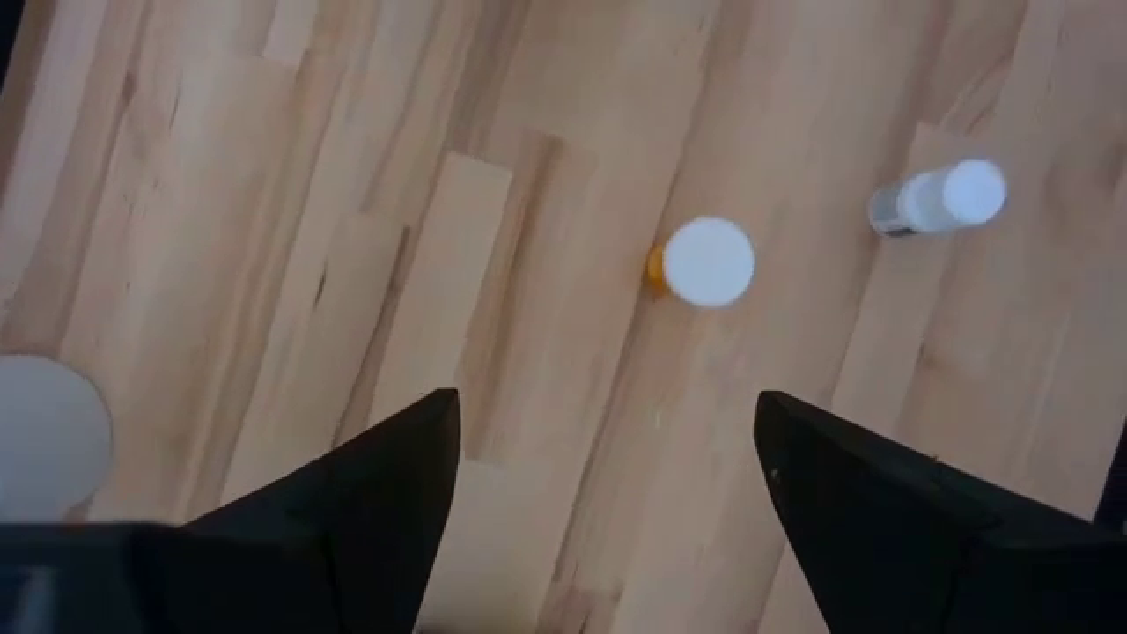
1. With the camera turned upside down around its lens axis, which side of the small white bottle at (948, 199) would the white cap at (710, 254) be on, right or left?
right
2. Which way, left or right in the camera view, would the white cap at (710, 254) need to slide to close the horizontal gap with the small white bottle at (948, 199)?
right
